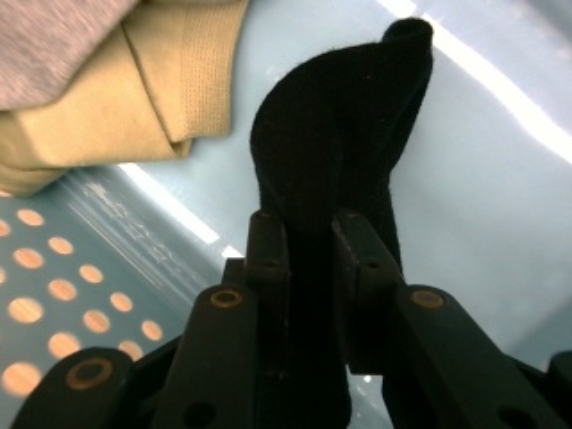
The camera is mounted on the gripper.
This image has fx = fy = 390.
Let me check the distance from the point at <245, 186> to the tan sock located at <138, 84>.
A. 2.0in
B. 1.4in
A. 2.0in
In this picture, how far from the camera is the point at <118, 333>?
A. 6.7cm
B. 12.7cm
B. 12.7cm
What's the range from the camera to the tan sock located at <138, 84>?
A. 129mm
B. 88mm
A. 129mm
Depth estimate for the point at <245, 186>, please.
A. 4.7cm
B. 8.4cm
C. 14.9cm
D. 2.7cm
C. 14.9cm
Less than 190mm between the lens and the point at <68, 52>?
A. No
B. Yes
B. Yes
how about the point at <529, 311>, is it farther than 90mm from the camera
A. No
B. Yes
B. Yes
